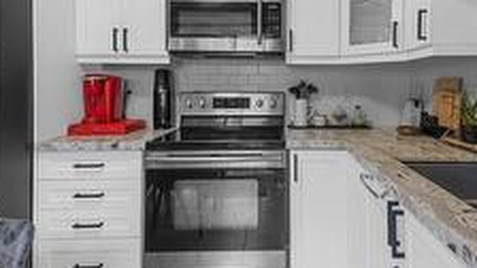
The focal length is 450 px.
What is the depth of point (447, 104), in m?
2.481
